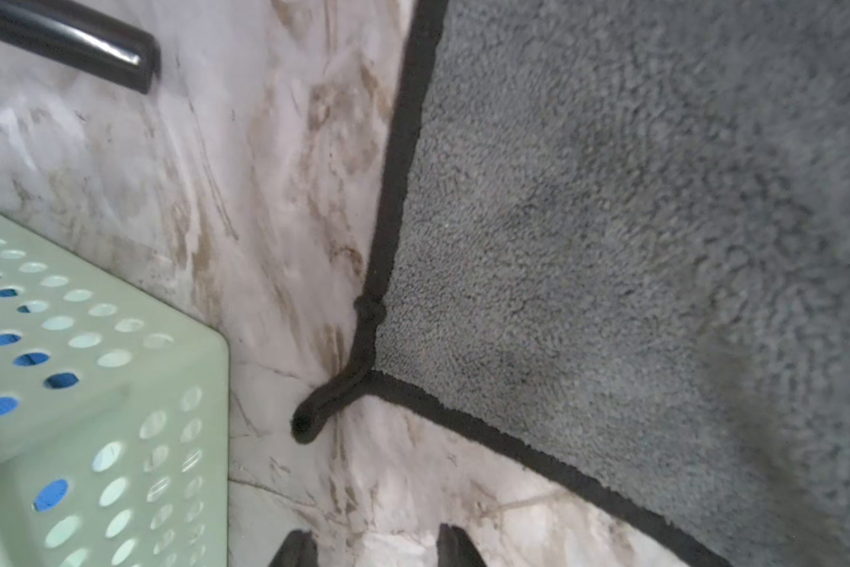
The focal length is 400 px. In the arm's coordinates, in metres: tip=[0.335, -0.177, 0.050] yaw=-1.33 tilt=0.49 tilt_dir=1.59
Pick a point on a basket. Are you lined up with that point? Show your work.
Basket: at (60, 386)
Going straight down, the gripper lands at: (436, 447)
Error right in the picture ~ -0.093 m
Error up in the picture ~ 0.025 m
Picture right, in the arm's axes = (cos(yaw), sin(yaw)) = (cos(-1.33), sin(-1.33)) = (0.238, -0.971)
Picture up, in the arm's axes = (-sin(yaw), cos(yaw)) = (0.971, 0.238)
Move = error right * picture right + error up * picture up = -0.093 * (0.238, -0.971) + 0.025 * (0.971, 0.238) = (0.002, 0.096) m
Target = tip + move = (0.335, -0.177) + (0.002, 0.096) = (0.337, -0.081) m
Distance to move = sqrt(0.002**2 + 0.096**2) = 0.096 m
Lined up (within 0.02 m)? 0.096 >= 0.02, so no
